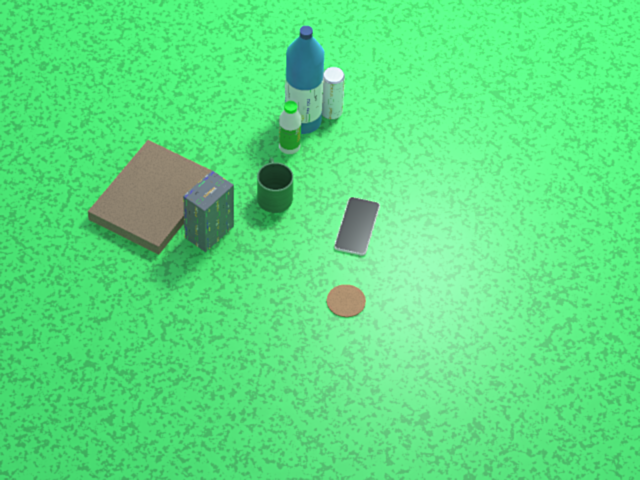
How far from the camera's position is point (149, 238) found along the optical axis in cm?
447.7

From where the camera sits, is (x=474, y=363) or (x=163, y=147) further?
(x=163, y=147)

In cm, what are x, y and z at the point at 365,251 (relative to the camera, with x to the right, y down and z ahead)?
(10.3, 2.6, 450.5)

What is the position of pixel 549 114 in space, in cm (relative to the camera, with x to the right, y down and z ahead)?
(54.9, -30.0, 477.9)

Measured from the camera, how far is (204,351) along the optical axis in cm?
433.9

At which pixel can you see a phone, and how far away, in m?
[357,226], 4.547 m

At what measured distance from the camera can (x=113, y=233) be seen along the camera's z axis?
178.10 inches

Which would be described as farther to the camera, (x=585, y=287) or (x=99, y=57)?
(x=99, y=57)

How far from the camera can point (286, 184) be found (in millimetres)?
4602

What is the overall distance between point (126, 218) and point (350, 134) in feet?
1.927

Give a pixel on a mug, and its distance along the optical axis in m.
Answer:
(275, 187), 4.613 m

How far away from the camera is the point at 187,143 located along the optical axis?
15.385ft

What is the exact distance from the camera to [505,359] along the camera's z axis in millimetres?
4351

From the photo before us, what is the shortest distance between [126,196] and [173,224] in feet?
0.443

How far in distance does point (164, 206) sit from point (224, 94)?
391 millimetres

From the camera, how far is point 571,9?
498.9 cm

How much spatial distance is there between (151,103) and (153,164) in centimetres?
21.7

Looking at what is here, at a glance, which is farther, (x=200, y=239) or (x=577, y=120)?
(x=577, y=120)

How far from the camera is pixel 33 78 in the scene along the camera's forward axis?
188.82 inches
